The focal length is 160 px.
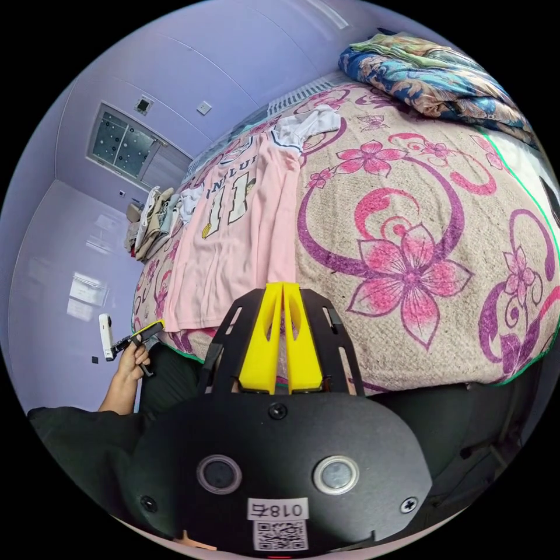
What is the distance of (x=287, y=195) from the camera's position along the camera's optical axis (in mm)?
286

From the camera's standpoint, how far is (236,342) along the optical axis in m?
0.074

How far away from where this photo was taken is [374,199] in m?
0.187

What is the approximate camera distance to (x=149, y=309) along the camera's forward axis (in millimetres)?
531

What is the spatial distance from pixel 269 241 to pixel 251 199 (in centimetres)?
16.8

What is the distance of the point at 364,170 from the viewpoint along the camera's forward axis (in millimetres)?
208

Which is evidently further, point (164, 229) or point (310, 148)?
point (164, 229)

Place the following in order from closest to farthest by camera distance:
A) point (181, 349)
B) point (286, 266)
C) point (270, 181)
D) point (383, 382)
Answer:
point (383, 382)
point (286, 266)
point (270, 181)
point (181, 349)

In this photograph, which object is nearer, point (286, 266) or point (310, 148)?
point (286, 266)

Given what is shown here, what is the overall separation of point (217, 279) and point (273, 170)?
0.928 ft

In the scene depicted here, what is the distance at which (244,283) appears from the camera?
26.6 centimetres

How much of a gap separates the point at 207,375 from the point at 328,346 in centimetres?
5.6

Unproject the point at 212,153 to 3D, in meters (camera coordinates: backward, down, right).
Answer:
(-0.927, -0.990, -0.527)

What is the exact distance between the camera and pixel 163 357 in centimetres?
43.3

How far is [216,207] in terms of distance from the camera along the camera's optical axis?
45.5 centimetres

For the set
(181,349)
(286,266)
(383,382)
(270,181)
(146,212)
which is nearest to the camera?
(383,382)

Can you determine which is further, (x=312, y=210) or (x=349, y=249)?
(x=312, y=210)

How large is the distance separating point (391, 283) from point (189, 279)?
1.411ft

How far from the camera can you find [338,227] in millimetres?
204

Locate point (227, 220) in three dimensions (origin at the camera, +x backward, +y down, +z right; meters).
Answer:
(-0.379, -0.161, -0.136)

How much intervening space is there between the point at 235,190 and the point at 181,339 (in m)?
0.445

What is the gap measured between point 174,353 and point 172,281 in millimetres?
244

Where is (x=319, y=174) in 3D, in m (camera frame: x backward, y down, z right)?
(-0.260, -0.205, 0.070)
